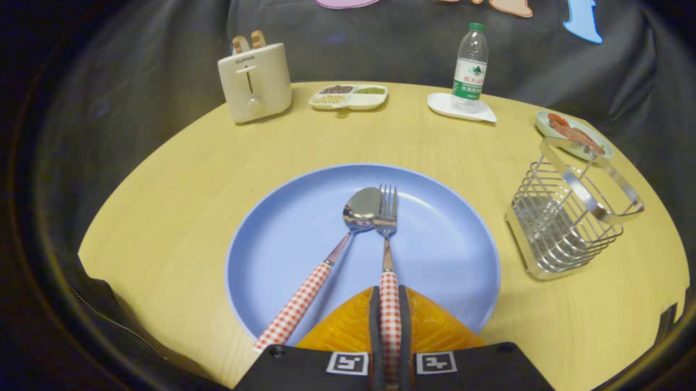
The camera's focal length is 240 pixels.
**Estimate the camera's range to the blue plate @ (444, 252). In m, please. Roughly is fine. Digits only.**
0.17

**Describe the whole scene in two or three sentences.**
A gripper with orange-yellow fingers reaches over a pale wooden table and holds a fork with a checked handle above a large blue plate, where a spoon also rests. Around the plate are a toaster, a divided dish of small food pieces, a bottle with a green cap, a dish of food and a metal wire basket. Dark fabric hangs behind the table, with parts of colourful shapes visible at the top.

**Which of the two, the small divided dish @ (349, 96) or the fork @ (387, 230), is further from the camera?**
small divided dish

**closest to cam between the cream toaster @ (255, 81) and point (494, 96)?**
cream toaster @ (255, 81)

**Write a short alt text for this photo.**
A robot gripper holds a fork over a blue plate on a table set with tableware and food.

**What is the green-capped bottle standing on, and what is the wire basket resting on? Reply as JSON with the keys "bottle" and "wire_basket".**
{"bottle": "a white dish", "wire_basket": "the table"}

